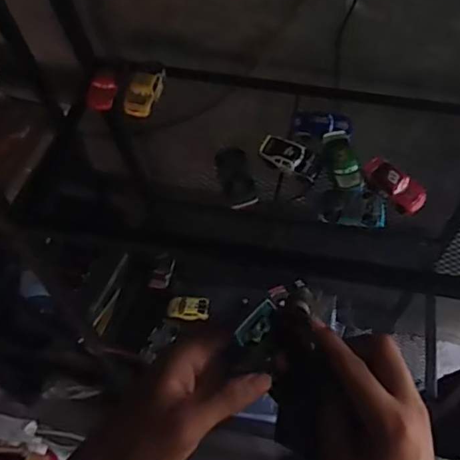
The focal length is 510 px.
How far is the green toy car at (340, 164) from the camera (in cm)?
57.0
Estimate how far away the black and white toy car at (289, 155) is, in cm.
57.3
